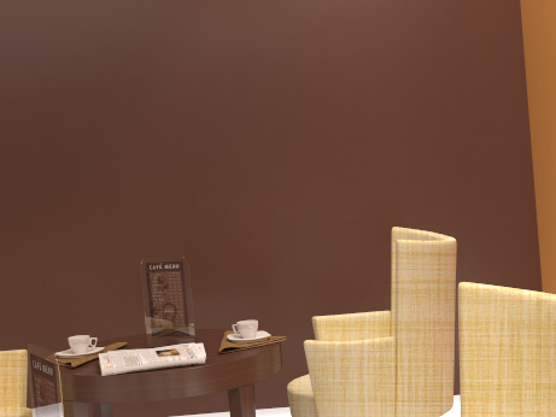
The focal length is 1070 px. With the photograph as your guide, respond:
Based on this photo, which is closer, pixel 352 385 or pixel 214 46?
pixel 352 385

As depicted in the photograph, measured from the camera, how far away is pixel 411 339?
3.78m

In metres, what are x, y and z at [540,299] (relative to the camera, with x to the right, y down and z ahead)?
(0.55, 0.19, 2.27)

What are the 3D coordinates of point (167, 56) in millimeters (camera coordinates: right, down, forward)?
(-551, -756, 5281)

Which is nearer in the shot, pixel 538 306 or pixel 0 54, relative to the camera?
pixel 538 306

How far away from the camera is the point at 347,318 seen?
4.41 meters

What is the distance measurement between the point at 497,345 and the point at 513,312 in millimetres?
81

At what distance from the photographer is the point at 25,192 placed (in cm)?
526

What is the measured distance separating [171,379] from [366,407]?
742mm

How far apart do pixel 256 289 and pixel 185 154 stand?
76cm

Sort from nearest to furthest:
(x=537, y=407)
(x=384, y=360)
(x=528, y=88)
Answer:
(x=537, y=407) → (x=384, y=360) → (x=528, y=88)

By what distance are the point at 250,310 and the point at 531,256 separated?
4.60 feet

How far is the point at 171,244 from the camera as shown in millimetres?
5319

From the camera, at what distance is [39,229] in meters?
5.27

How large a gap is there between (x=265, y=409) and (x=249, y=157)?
129 centimetres

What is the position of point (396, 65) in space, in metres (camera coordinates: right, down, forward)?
(0.58, -0.70, 5.27)

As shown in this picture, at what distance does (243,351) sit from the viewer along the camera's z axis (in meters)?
3.71

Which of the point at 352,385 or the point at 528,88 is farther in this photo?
the point at 528,88

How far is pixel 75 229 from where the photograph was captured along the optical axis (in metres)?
5.29

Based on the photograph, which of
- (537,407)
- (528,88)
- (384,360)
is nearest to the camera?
(537,407)

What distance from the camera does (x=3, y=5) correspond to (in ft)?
17.1

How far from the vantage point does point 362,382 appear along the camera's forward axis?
3.77 meters

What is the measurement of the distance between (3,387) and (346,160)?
6.72ft
